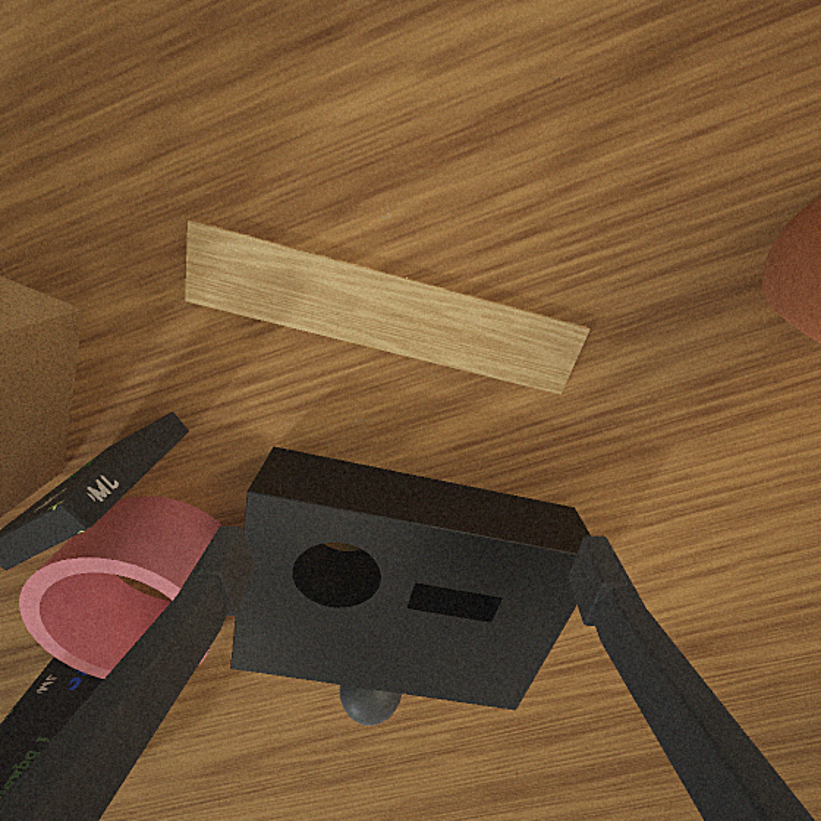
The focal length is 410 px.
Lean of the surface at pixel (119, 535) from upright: 0 deg
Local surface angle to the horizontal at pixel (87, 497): 90 deg
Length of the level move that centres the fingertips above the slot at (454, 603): 102 mm
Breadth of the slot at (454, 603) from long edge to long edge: 19 mm
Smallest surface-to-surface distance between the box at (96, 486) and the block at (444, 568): 44 mm
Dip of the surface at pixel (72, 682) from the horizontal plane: 90 deg
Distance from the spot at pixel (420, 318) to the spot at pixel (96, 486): 149 mm
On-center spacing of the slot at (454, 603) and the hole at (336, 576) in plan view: 64 mm
